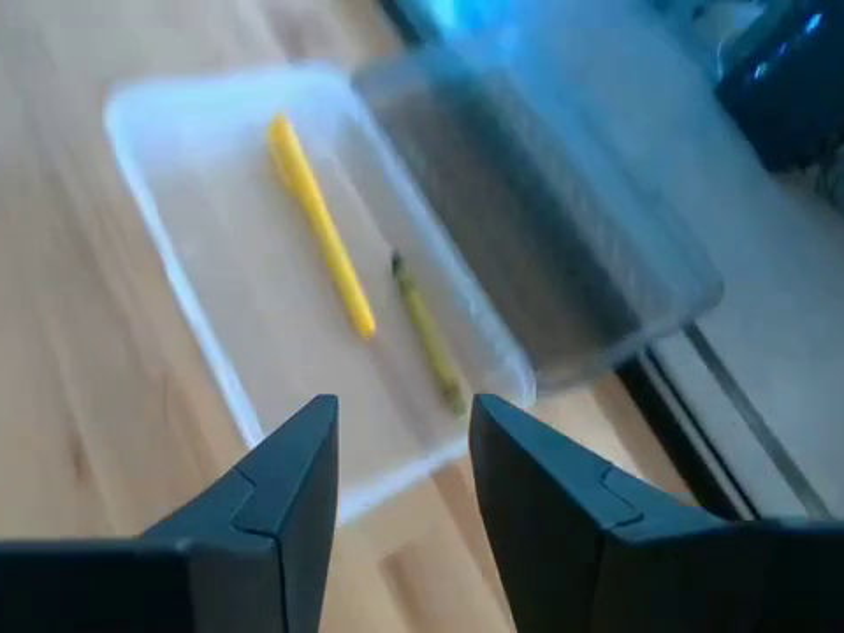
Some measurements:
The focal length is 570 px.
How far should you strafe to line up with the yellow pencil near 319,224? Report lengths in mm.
27 millimeters to the left

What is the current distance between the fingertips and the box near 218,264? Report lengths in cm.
18.9 centimeters

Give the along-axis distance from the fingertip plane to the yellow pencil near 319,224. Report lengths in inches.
8.0 inches

